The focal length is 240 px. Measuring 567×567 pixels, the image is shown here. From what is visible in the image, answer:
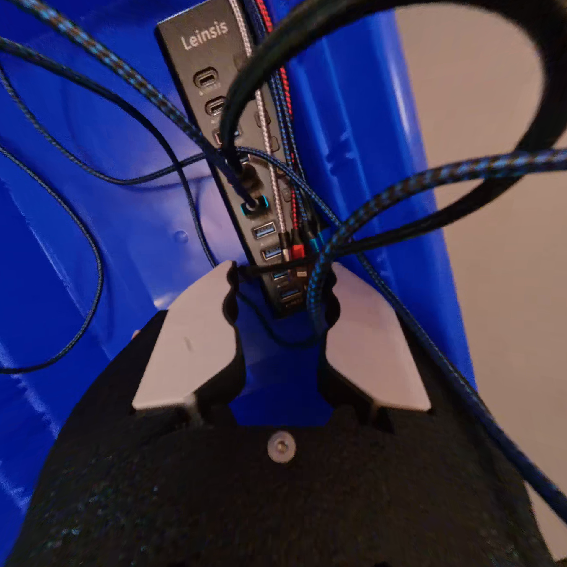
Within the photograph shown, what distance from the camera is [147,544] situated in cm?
3.8

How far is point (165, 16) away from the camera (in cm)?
13.7

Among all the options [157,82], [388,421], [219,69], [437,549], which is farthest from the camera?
[157,82]

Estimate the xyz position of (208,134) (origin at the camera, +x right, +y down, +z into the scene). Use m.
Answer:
(-0.042, -0.083, 0.132)

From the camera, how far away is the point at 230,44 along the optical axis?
0.12m

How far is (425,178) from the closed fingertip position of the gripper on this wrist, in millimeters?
97

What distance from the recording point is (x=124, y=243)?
16.6 cm

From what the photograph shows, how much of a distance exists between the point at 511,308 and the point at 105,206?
0.992 ft

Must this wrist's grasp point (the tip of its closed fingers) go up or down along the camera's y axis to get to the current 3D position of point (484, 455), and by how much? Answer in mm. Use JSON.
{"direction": "down", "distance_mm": 48}

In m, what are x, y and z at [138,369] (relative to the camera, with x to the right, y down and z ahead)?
(-0.042, 0.025, 0.068)

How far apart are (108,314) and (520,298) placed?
309 mm

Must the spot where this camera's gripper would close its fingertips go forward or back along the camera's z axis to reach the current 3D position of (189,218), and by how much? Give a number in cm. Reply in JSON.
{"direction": "forward", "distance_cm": 1.9}

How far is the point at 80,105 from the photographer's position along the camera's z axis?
0.480 feet

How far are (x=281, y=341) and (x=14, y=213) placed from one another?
0.19 meters

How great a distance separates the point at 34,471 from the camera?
0.12 m

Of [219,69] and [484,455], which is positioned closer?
[484,455]

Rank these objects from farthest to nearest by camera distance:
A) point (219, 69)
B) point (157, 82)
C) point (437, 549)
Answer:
point (157, 82), point (219, 69), point (437, 549)

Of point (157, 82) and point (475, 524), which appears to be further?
point (157, 82)

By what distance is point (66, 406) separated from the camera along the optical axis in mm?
148

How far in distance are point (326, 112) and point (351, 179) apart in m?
0.03

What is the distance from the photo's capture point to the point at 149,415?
0.06 meters

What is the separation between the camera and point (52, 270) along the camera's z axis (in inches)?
6.50

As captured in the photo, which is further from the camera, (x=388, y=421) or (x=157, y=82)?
(x=157, y=82)

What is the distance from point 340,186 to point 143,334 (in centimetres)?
9.8

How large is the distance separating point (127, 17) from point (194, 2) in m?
0.04

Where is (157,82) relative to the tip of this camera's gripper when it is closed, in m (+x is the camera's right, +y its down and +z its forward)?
(-0.076, -0.111, 0.001)

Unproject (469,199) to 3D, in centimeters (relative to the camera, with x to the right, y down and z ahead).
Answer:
(4.6, -2.1, 5.8)
